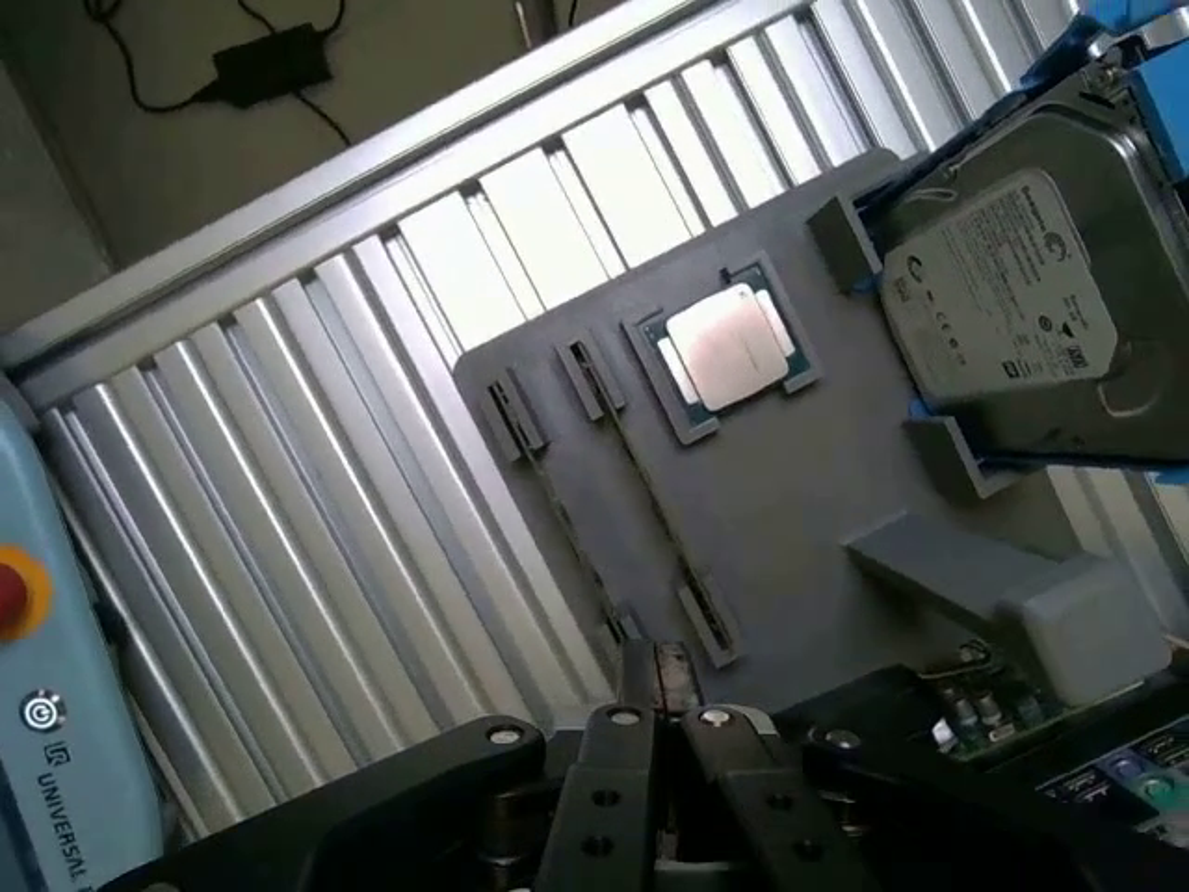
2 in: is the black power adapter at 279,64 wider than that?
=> yes
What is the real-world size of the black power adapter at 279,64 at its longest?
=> 7.3 in
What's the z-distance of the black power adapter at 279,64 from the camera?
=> 46.2 in
